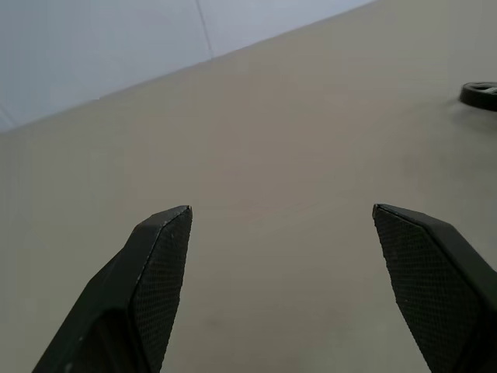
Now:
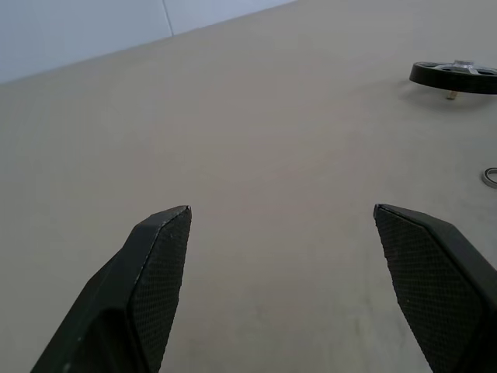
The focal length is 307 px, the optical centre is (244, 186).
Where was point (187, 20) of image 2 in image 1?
[226, 39]
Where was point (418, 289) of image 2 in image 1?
on the gripper
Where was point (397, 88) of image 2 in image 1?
[443, 106]
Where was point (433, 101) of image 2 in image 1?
[481, 119]
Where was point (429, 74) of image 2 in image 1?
[478, 95]
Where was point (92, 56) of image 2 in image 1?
[139, 77]
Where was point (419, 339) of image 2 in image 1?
on the gripper
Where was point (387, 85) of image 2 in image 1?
[432, 104]
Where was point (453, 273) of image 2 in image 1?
on the gripper
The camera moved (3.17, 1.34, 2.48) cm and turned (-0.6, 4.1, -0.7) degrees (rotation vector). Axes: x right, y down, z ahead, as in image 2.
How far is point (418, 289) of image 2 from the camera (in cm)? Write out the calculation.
Match in image 1: it moves with the camera, so can't triangulate
Estimated depth ≈ 7.6 cm
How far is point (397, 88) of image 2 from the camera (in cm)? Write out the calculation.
Match in image 1: (443, 106)
Lens distortion: too large to triangulate
Estimated depth ≈ 29.2 cm
